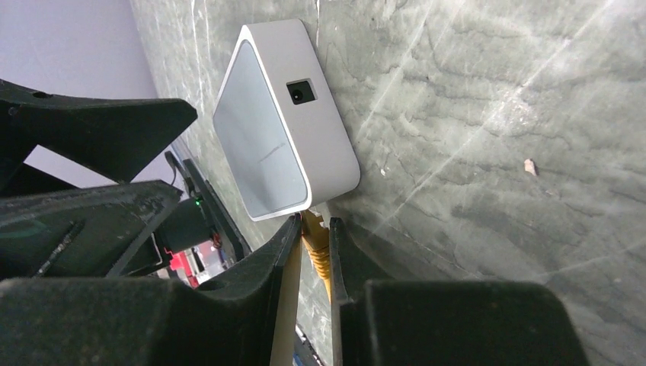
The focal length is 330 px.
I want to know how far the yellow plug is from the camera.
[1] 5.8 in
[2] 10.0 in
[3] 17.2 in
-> 1
